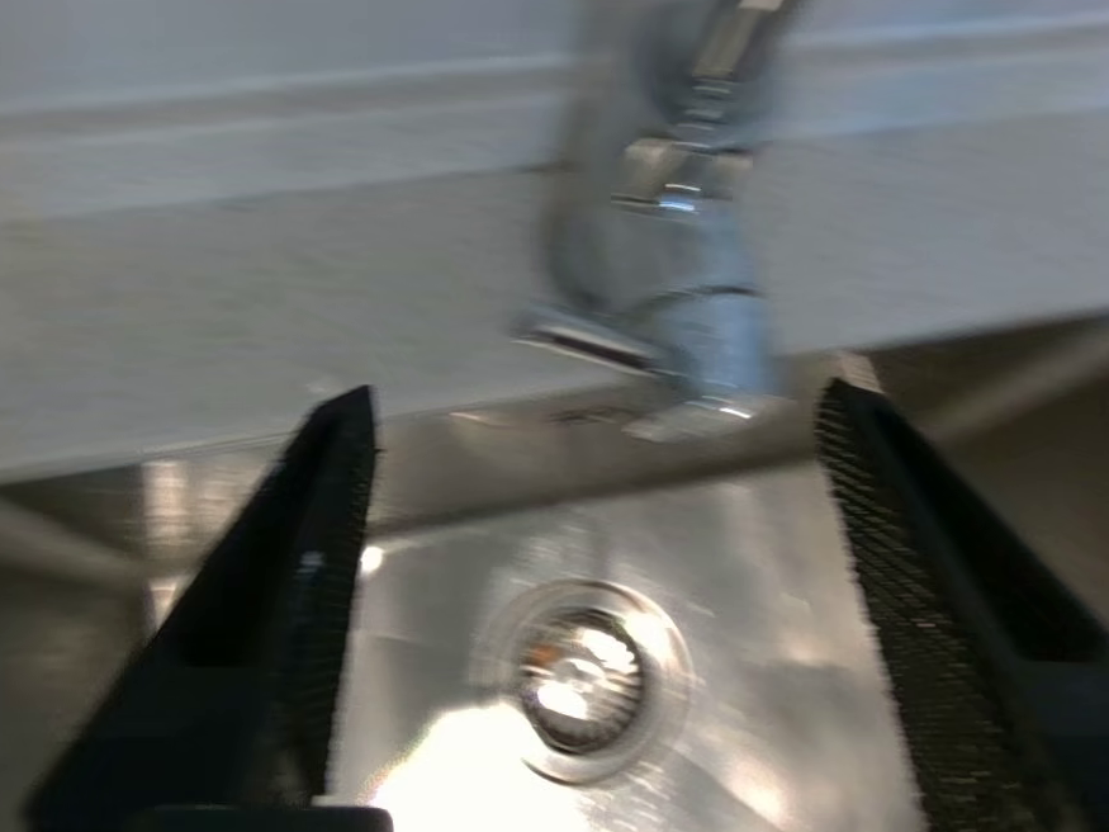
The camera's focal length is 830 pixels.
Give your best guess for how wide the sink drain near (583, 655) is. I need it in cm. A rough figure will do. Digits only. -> 11
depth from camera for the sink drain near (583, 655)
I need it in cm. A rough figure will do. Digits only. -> 52
